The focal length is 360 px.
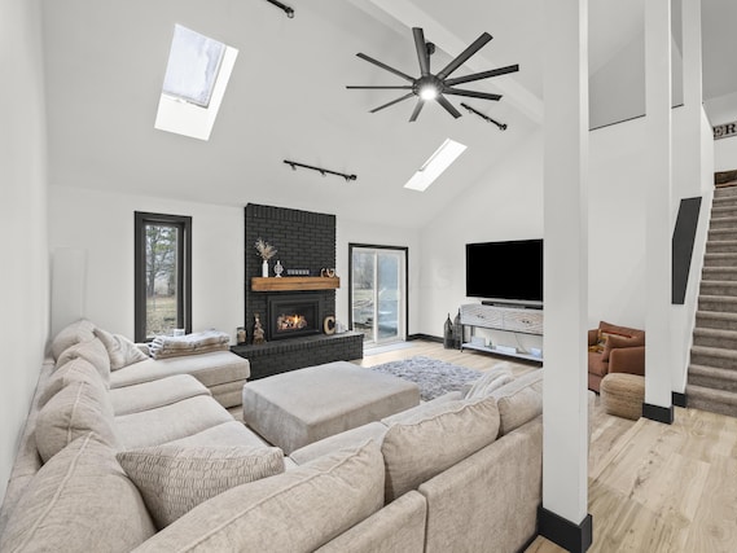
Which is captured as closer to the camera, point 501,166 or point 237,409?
point 237,409

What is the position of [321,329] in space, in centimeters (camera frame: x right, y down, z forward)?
(-74, 84, 566)

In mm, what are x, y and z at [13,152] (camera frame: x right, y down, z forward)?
(-1483, -520, 1506)

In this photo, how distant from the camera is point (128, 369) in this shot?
3.31 m

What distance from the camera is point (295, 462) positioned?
1774 mm

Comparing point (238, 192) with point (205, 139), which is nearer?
point (205, 139)

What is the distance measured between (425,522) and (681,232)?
4059 mm

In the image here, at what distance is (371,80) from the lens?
388cm

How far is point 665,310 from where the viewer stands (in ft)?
9.59

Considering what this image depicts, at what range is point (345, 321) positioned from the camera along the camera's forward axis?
20.2 ft

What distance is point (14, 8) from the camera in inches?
59.8

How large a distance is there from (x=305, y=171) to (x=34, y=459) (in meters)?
3.99

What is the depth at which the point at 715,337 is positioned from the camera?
3401 millimetres

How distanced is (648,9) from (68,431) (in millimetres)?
4854

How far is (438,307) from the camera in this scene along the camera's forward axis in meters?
6.93

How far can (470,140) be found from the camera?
537cm

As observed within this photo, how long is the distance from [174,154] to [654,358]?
496cm

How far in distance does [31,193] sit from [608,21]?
5.68 m

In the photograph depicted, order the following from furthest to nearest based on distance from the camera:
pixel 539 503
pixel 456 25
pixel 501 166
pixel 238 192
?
pixel 501 166 > pixel 238 192 > pixel 456 25 > pixel 539 503

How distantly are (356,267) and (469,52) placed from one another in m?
4.27

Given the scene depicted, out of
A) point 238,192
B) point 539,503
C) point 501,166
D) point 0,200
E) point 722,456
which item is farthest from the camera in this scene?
point 501,166

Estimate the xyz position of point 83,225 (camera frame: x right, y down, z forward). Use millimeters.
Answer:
(-3019, -536, 3814)
